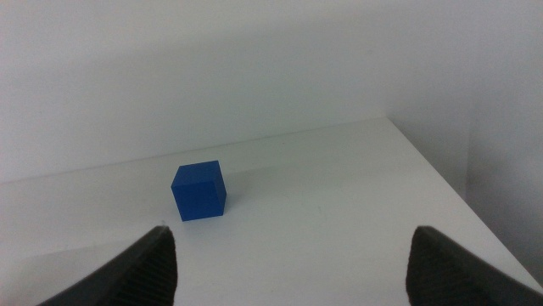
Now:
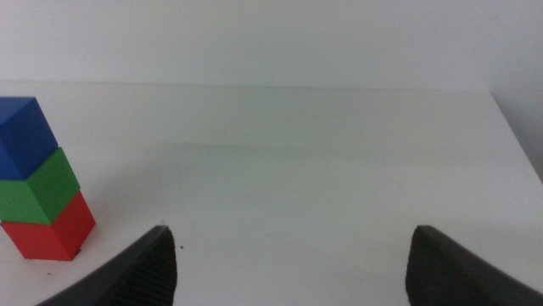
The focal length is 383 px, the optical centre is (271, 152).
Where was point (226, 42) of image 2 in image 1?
[134, 112]
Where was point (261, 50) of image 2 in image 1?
[170, 114]
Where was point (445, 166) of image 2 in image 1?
[357, 183]
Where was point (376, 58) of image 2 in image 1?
[279, 102]
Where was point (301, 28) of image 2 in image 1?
[204, 87]
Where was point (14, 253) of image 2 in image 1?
out of view
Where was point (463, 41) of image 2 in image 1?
[349, 74]
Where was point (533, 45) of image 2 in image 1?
[408, 66]
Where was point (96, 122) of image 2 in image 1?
[0, 217]
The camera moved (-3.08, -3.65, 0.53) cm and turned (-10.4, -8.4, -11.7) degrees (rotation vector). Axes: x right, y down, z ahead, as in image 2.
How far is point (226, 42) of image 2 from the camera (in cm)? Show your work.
Same point in image 1: (134, 112)
Lens distortion: small
Without the rotation = (134, 112) rotated by (10.4, 8.4, 11.7) degrees = (208, 21)
Disparity in y = 21 - 42 = -21 px
Pixels from centre = 21 - 152 = -131 px
Depth = (focal length × move down - pixels from centre × move ahead) / disparity = (383 × (-3.65) - (-131) × 0.53) / (-21) = (-1397.95 - (-69.43)) / (-21) = -1328.52 / (-21) = 63.3 cm
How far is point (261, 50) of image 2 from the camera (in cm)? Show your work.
Same point in image 1: (170, 114)
Lens distortion: small
Without the rotation = (170, 114) rotated by (10.4, 8.4, 11.7) degrees = (242, 29)
Disparity in y = 29 - 50 = -21 px
Pixels from centre = 29 - 152 = -123 px
Depth = (focal length × move down - pixels from centre × move ahead) / disparity = (383 × (-3.65) - (-123) × 0.53) / (-21) = (-1397.95 - (-65.19)) / (-21) = -1332.76 / (-21) = 63.5 cm
